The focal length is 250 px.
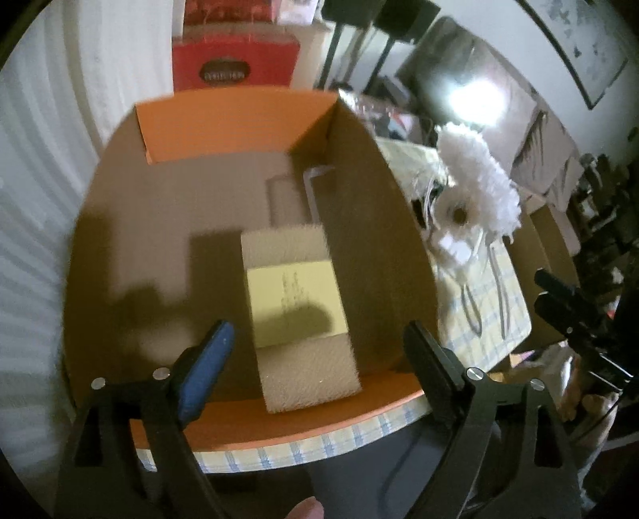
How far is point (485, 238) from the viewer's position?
28.1cm

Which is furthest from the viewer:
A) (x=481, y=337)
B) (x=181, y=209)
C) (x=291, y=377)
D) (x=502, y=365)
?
(x=502, y=365)

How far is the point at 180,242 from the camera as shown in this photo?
0.737 feet

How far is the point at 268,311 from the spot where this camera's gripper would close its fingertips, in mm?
37

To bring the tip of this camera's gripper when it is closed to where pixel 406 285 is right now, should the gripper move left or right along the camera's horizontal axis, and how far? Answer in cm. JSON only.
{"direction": "right", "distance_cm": 7.6}

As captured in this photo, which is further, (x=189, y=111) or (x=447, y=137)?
(x=447, y=137)

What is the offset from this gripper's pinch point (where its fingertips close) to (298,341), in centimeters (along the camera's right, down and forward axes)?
(-1.2, 1.7, 1.8)

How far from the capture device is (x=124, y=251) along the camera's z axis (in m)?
0.198

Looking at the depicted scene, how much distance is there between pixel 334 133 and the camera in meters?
0.280

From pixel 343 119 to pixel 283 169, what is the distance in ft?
0.320

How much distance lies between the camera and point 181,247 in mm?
223

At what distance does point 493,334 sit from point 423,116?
83.6 cm

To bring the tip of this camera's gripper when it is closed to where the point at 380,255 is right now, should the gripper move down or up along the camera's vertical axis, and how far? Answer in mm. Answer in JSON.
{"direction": "up", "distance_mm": 40}

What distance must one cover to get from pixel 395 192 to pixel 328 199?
0.347ft

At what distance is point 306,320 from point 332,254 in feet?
0.403

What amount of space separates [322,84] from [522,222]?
32.19 inches

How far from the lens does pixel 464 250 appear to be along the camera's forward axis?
0.303 metres

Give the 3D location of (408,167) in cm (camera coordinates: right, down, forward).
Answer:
(15.4, -16.0, 37.9)

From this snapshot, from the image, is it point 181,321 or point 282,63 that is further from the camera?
point 282,63

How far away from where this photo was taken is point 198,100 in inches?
7.59

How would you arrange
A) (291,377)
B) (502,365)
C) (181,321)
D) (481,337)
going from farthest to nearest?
(502,365) > (481,337) > (181,321) > (291,377)

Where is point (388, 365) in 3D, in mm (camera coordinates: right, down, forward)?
(68, 102, 215)

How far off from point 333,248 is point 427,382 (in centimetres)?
20.0

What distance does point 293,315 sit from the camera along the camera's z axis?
153 millimetres

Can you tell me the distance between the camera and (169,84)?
11.95 inches

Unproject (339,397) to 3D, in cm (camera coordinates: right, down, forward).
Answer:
(1.4, 9.2, 14.6)
